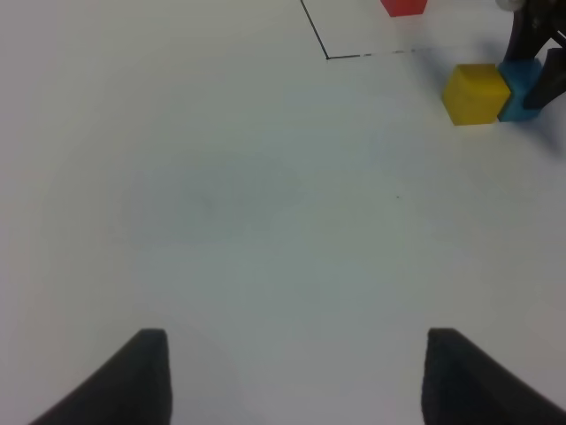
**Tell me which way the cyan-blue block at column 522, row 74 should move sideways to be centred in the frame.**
left

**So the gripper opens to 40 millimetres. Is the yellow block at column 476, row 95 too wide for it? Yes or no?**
yes

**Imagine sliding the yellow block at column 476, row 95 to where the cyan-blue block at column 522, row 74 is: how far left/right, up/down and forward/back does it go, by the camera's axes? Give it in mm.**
46 right, 21 up, 16 forward

